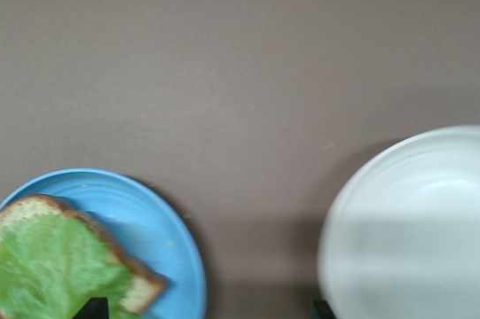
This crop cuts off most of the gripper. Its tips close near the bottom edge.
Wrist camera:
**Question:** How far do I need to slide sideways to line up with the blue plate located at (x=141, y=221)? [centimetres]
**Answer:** 6.8 cm to the left

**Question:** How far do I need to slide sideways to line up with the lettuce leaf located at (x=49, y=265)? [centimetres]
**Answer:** 12.8 cm to the left

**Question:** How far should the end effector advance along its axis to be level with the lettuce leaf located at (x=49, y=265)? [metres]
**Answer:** 0.092 m

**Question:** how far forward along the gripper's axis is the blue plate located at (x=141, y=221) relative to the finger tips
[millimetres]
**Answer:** 130 mm

